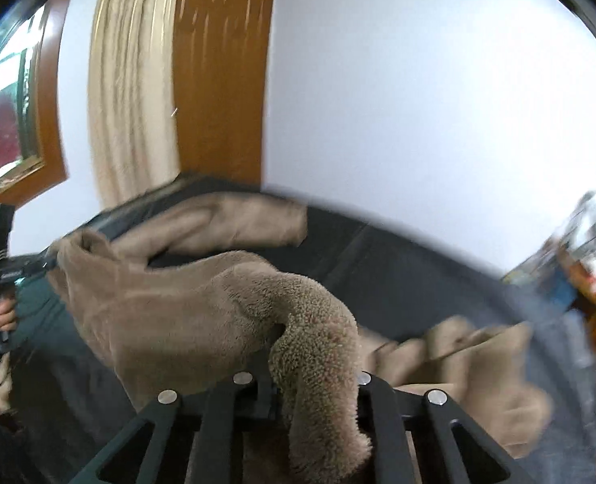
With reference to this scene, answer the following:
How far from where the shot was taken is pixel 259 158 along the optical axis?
1.817 m

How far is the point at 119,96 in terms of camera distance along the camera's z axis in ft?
2.277

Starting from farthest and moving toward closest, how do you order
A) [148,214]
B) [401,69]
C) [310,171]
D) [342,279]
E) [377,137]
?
[310,171]
[377,137]
[401,69]
[148,214]
[342,279]

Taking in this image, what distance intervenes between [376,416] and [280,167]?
6.489 ft

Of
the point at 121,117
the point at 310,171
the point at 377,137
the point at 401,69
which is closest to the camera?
the point at 121,117

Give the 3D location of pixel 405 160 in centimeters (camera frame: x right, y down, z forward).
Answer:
(64.1, -50.4, 134.6)

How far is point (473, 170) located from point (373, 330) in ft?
4.223

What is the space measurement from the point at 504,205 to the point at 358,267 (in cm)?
125.6

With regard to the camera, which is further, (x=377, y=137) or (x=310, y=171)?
(x=310, y=171)

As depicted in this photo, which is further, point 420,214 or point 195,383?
point 420,214

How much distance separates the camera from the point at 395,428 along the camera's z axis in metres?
0.049

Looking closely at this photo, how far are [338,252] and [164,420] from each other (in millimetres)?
469

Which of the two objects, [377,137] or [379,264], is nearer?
[379,264]

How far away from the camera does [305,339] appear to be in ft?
0.258

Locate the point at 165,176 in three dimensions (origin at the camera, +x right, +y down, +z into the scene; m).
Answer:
(-0.635, -0.324, 1.045)

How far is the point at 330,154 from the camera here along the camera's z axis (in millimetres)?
1630

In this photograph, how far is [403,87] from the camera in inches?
44.49

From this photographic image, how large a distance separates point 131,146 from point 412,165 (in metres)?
1.489

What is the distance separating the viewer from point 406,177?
1392 mm

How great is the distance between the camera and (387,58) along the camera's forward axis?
108.7 centimetres

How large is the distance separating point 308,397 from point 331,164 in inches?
67.56

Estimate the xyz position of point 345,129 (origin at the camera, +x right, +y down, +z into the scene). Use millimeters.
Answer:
(302, -733, 1477)

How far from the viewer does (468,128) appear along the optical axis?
1.021 metres
